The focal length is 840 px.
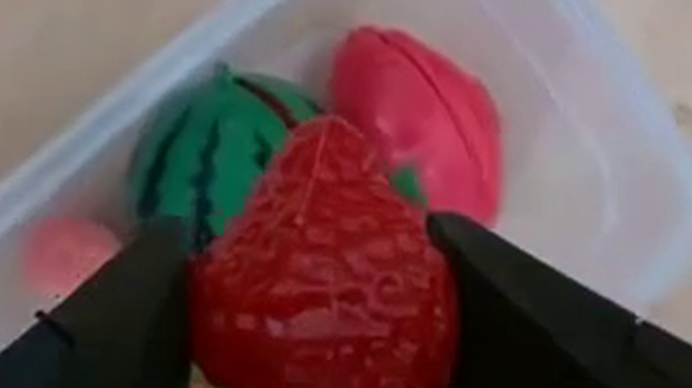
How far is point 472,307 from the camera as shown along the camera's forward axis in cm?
9.1

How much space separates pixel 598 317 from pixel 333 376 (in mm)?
27

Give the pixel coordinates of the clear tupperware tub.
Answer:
[610,142]

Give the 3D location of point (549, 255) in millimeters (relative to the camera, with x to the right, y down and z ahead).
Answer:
(70, 21, 309)

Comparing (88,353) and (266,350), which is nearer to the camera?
(88,353)

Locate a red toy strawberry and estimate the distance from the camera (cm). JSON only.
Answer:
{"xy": [325, 294], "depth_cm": 8.9}

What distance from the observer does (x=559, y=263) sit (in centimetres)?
31.0

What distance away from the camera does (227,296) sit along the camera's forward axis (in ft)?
0.29

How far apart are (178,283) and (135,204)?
0.14 metres

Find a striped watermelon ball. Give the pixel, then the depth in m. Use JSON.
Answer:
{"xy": [204, 145], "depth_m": 0.208}

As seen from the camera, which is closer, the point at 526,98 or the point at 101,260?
the point at 101,260

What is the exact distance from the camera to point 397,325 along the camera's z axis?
9.0 cm

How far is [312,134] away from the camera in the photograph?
0.334 feet

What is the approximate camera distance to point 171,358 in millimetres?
82

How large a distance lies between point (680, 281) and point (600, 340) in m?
0.27

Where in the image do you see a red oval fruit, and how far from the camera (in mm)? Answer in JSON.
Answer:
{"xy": [428, 109], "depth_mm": 236}

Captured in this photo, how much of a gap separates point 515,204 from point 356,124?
0.281 ft

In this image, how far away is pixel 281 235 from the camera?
0.09m

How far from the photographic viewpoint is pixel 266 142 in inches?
8.24

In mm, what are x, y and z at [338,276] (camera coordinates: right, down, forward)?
(-1, 8, 90)
